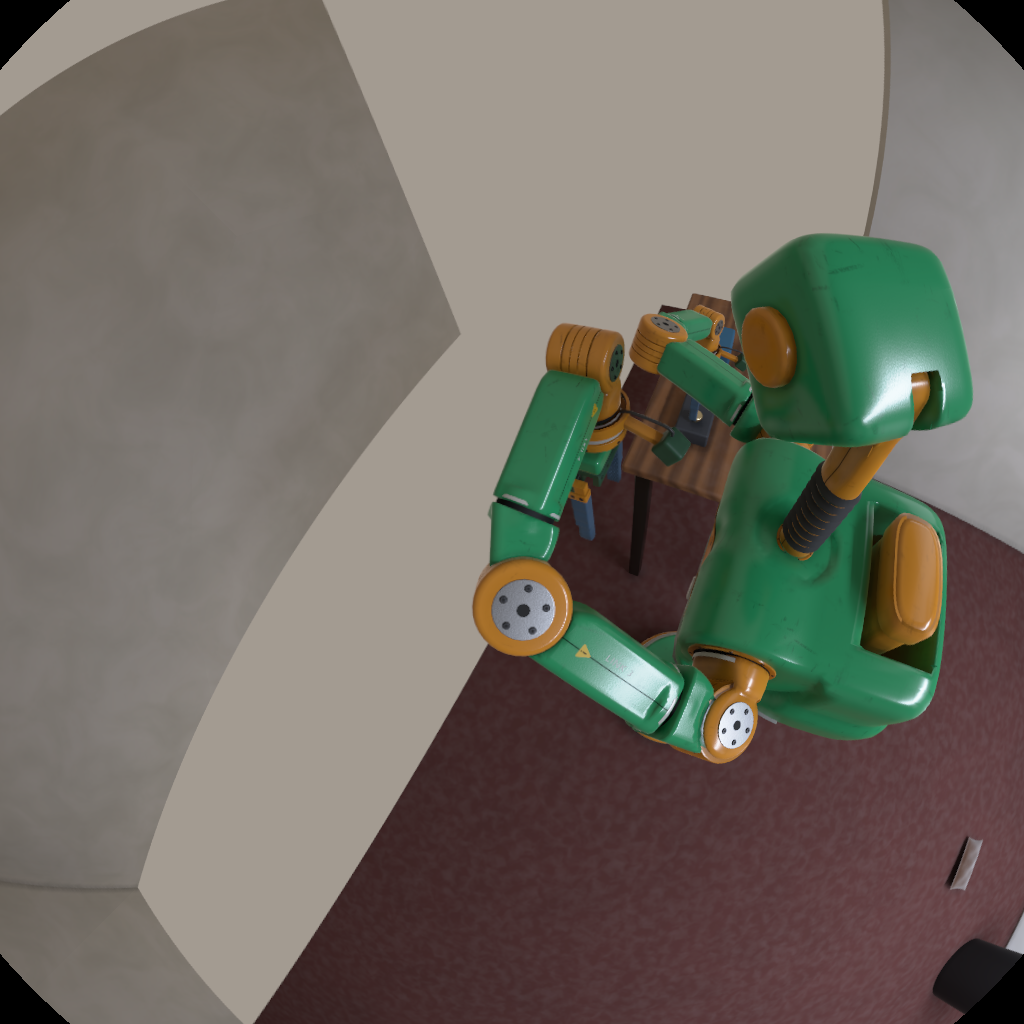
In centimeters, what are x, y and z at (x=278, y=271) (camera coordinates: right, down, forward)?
(-109.2, -112.4, 145.7)

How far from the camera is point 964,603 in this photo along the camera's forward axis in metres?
1.062

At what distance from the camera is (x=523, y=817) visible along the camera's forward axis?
123.4 centimetres

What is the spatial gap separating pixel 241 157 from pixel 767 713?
2383 millimetres

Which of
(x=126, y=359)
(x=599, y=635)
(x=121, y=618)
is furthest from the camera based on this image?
(x=121, y=618)

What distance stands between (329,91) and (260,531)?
7.794 feet

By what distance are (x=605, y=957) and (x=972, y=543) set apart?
2616mm

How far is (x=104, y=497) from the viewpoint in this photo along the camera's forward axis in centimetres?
107.3

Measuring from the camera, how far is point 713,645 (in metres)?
0.320

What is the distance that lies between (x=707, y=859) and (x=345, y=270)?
122.42 inches

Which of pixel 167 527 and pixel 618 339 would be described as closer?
pixel 618 339

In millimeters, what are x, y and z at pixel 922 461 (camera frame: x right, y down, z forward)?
(1965, -242, 1232)

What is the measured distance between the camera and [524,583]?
27.6 centimetres

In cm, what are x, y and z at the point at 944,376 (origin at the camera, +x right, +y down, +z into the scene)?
(24.7, -7.7, 12.8)

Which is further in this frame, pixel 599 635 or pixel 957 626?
pixel 957 626

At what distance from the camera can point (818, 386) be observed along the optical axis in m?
0.159

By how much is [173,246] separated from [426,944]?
301.1 cm

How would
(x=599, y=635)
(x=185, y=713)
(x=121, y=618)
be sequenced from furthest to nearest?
(x=185, y=713), (x=121, y=618), (x=599, y=635)

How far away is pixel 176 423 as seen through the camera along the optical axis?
1.305 m

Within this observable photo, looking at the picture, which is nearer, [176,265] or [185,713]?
[176,265]

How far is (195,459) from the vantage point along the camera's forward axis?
4.728 ft

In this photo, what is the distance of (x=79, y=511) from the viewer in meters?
0.973

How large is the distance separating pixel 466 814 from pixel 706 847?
0.927 metres
